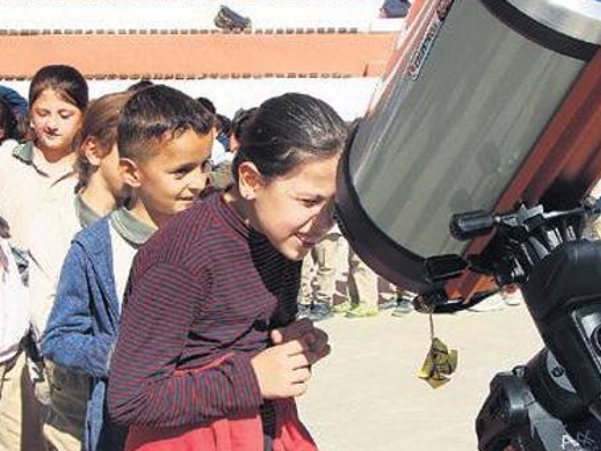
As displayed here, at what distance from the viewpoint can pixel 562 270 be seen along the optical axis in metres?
1.83

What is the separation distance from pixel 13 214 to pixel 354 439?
6.57 ft

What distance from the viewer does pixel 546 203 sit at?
1.96 metres

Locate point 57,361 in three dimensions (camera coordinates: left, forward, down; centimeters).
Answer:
(60, 293, 34)

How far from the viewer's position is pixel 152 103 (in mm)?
2947

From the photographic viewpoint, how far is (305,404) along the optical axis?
19.7 ft

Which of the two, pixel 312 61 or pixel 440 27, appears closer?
pixel 440 27

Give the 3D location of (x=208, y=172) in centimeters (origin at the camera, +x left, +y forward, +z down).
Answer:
(25, 316, -14)

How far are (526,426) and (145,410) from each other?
716mm

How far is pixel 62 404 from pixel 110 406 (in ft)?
3.73

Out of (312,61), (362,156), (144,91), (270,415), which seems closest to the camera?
(362,156)

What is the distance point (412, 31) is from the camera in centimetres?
205

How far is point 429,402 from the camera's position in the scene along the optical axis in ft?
19.8

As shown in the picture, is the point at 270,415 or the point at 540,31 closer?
the point at 540,31

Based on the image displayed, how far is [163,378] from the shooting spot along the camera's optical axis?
230 cm

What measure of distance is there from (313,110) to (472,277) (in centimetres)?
52

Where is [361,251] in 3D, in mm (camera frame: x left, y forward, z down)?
(-109, 2164, 47)

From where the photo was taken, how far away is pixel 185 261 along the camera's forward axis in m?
2.33

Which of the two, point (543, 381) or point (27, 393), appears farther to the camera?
point (27, 393)

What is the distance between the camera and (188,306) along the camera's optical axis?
2.31 metres

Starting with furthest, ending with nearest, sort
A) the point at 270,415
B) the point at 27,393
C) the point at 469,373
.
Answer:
the point at 469,373
the point at 27,393
the point at 270,415

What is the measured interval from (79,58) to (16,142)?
8.88m

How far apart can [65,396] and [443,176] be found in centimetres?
177
